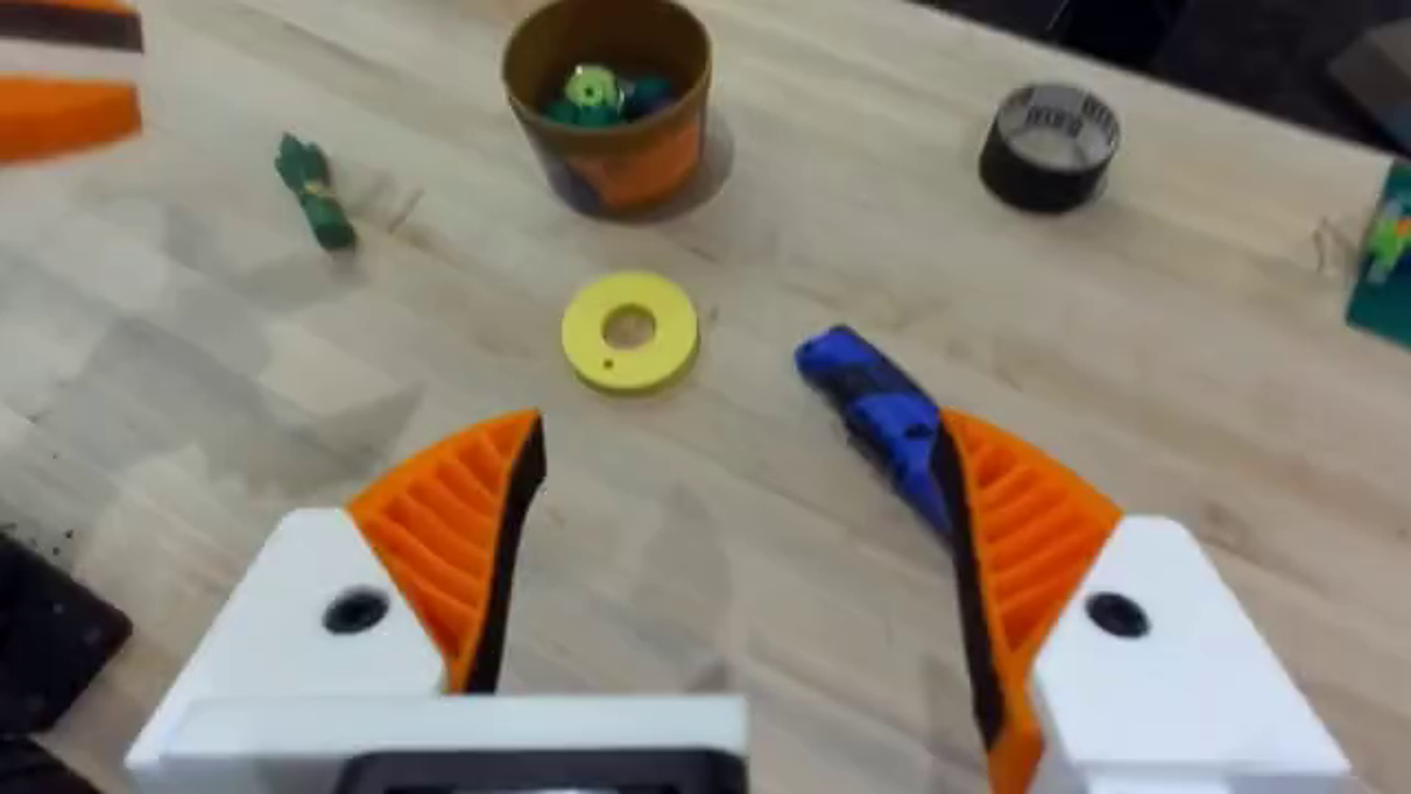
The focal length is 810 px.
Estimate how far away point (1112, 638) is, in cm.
11.4
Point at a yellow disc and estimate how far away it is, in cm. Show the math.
Pixel: (640, 367)
Endpoints: (563, 331), (697, 331)
Span in pixels = 697 - 563 = 134 px
Real span ≈ 8.8 cm
Depth = focal length · real span / span in pixels = 810 · 8.8 / 134 = 53.2 cm
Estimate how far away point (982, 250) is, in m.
0.567
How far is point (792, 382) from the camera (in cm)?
52.3
